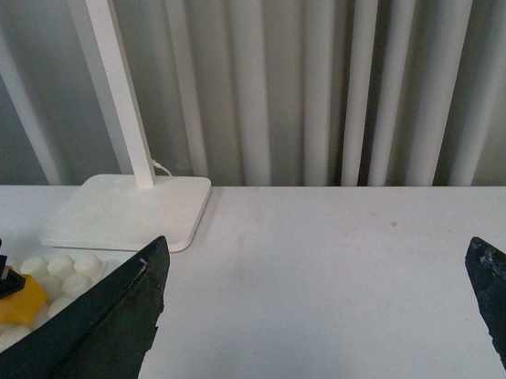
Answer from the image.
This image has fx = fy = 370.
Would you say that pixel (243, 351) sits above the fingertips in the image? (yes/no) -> no
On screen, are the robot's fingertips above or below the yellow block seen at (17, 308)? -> above
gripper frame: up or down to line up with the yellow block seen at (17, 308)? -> down
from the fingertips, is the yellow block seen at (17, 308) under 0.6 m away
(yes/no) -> yes
